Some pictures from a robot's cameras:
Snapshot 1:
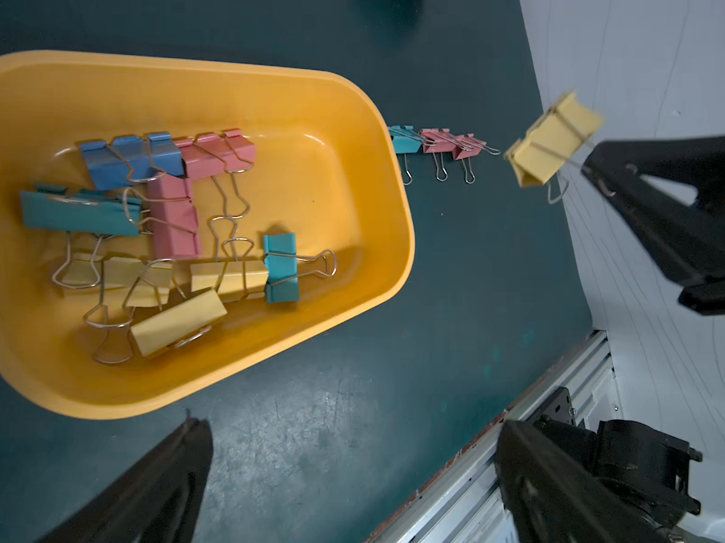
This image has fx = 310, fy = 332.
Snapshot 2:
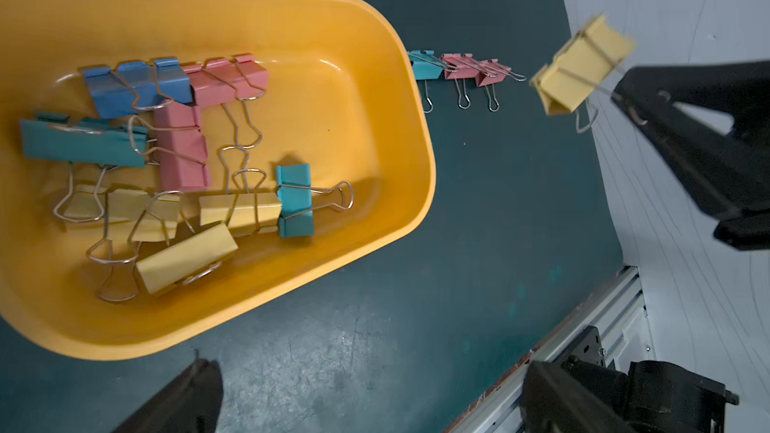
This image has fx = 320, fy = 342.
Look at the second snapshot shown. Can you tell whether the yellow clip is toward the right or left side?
right
